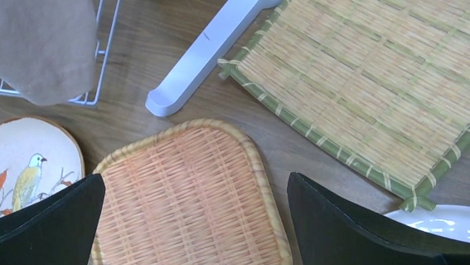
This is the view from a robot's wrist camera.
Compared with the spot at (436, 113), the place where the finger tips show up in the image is lower.
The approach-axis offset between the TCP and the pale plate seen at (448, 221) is 30 mm.
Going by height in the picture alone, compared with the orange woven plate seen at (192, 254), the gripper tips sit higher.
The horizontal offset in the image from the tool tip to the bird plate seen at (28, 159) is 219 mm to the left.
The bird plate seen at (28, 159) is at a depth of 409 mm.
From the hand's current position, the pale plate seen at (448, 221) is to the right.
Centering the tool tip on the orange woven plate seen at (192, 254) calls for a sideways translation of 8 mm to the left.
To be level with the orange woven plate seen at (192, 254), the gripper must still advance 37 mm.
